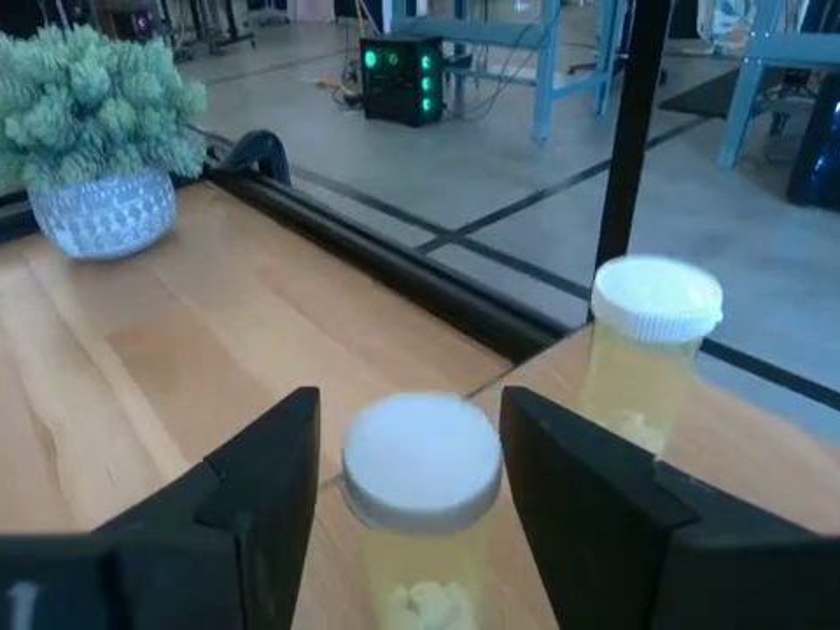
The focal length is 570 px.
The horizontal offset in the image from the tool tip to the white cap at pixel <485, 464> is 0.7 centimeters to the right.
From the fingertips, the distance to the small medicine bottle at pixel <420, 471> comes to 2.4 centimeters.
